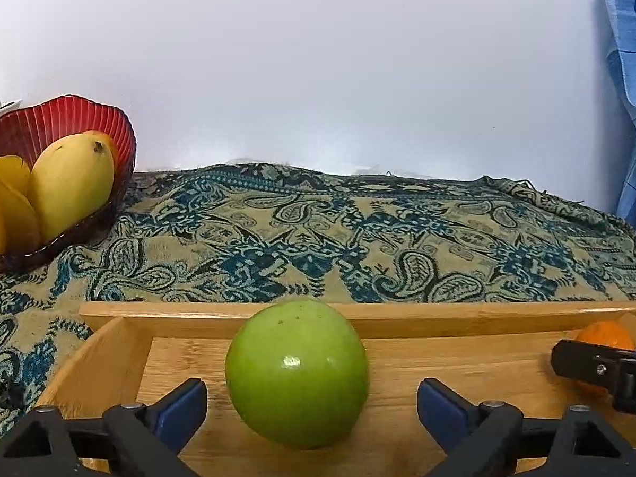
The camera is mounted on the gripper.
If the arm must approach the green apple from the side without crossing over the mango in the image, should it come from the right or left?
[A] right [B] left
A
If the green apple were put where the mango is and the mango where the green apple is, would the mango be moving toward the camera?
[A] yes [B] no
A
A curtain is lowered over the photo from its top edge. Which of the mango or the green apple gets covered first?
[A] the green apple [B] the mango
B
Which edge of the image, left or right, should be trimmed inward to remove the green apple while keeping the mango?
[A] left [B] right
B
